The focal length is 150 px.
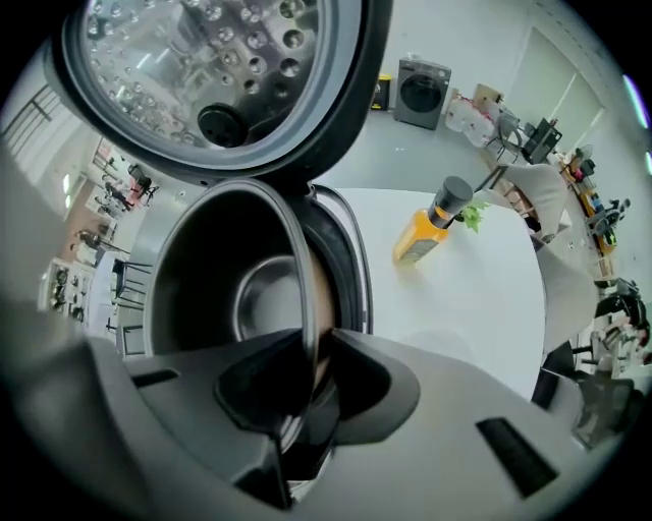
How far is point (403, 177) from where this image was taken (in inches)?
52.13

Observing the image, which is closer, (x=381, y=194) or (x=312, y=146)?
(x=312, y=146)

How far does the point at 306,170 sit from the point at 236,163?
7.1 cm

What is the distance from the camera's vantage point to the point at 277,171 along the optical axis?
12.6 cm

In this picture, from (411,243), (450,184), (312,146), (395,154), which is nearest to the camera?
(312,146)

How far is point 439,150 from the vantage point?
4.525 feet

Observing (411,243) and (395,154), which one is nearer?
(411,243)

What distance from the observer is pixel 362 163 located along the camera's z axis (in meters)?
1.455

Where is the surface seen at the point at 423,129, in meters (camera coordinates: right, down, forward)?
(1.357, -1.731, 1.523)

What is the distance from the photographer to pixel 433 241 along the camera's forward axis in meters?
0.190

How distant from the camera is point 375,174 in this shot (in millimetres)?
1384

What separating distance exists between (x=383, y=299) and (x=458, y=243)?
0.231 m

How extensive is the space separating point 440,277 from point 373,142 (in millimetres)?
1905

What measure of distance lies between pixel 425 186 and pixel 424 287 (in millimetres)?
1449

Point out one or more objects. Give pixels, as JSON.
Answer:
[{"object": "inner pot", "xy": [259, 295]}]

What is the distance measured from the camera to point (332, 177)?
1.450 m

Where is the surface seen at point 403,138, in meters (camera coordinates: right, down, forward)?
(0.989, -1.454, 1.501)

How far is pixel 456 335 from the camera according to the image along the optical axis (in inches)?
9.41
